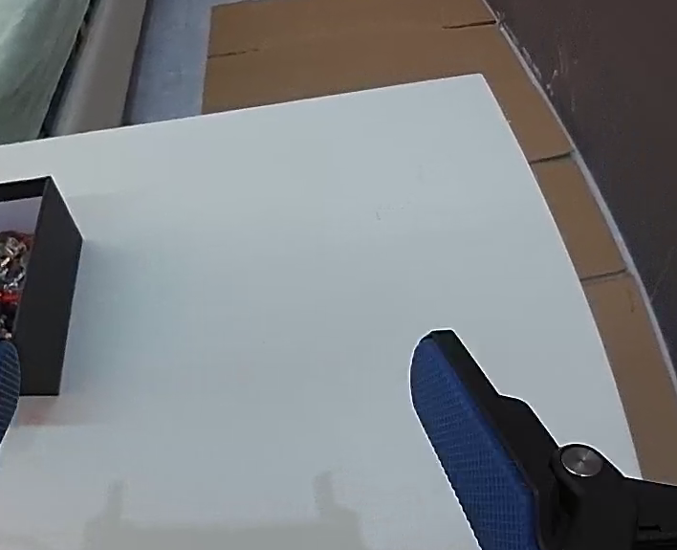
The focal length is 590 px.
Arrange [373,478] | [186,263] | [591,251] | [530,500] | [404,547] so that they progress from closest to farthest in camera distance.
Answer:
[530,500]
[404,547]
[373,478]
[186,263]
[591,251]

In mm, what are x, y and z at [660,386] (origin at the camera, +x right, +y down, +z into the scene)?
(456, 169, 731)

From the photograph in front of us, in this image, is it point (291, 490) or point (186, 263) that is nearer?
point (291, 490)

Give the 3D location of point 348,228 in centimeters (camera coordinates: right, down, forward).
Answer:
(0.6, -2.8, 35.7)

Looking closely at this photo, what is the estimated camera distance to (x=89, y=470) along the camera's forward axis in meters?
0.271

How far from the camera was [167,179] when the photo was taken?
1.284 feet

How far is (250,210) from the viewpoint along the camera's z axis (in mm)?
370

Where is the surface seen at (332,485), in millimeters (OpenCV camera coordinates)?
(0, 99, 267)

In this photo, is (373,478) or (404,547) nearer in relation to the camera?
(404,547)

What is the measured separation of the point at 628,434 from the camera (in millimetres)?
262

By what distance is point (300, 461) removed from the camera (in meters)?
0.274

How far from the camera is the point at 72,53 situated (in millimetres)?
805

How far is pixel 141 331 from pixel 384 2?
1249 millimetres

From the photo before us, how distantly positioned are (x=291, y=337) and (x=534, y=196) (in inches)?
6.80

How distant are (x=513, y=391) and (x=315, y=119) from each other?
24.0 cm

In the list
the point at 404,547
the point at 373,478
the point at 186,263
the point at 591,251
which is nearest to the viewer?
the point at 404,547

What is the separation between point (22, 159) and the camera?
41.1 centimetres

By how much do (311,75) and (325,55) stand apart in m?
0.080

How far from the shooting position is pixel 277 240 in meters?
0.354

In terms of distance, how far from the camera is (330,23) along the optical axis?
1290 millimetres

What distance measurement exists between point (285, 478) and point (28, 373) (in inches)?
5.56

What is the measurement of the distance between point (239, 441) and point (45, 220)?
0.162m
